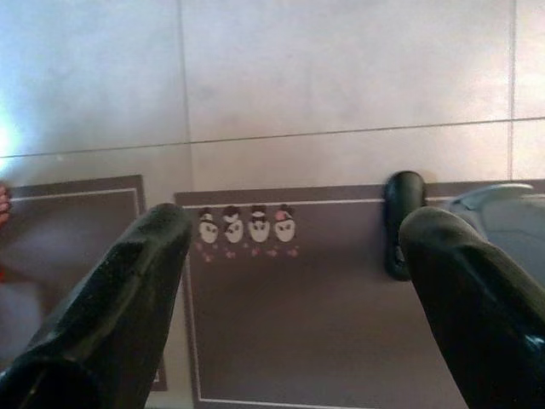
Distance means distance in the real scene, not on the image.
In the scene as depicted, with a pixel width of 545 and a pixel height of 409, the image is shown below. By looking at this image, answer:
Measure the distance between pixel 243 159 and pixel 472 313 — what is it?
1.889 feet

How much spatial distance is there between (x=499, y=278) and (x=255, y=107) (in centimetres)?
58.6

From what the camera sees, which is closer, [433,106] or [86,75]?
[433,106]

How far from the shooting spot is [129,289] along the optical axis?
6.2 cm

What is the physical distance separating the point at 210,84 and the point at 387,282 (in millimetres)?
468

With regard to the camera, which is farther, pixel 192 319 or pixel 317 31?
pixel 192 319

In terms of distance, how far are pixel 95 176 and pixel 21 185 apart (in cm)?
17.6

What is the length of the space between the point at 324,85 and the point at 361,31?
10.2 centimetres

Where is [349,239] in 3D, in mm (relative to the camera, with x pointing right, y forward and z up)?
(130, 608, -63)

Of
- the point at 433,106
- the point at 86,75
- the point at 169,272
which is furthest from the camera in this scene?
the point at 86,75

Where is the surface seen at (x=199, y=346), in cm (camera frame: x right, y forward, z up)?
(-14.8, 67.8, -27.9)

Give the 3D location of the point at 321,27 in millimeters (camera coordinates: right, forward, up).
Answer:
(77, 577, 293)

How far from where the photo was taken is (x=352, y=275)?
611mm

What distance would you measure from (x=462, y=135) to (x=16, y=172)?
85.8cm

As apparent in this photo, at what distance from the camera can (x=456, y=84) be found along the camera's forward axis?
564 mm

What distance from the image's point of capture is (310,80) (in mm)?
597

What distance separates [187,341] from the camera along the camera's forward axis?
68.1 centimetres

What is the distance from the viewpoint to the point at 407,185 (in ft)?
1.897

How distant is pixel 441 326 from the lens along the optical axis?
0.079m

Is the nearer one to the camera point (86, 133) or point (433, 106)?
point (433, 106)

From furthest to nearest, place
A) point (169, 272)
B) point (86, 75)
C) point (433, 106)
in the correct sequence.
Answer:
point (86, 75) > point (433, 106) > point (169, 272)

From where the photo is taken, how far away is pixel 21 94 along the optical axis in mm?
695

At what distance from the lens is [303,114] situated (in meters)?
0.604
